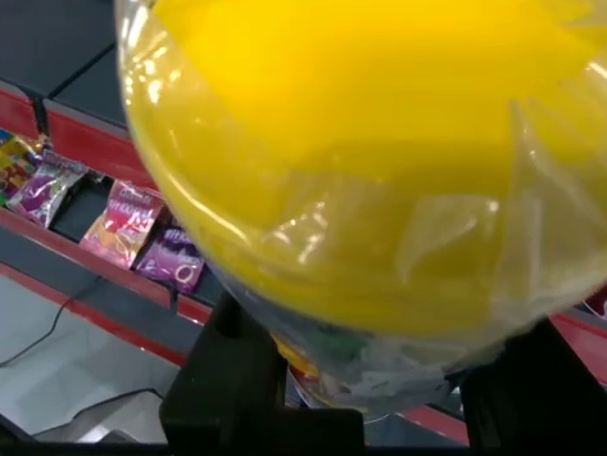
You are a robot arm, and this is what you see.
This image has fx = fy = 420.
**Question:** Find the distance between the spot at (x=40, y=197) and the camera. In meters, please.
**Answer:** 0.814 meters.

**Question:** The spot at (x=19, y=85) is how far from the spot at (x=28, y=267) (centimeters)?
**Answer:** 98.7 centimeters.

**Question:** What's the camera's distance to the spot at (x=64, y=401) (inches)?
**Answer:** 44.0 inches.

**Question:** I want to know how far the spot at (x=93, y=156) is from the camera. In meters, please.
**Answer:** 0.371 meters.

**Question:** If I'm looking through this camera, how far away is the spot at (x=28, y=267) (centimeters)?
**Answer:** 120.4 centimeters.

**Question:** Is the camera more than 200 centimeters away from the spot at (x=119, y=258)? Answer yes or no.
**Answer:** No.

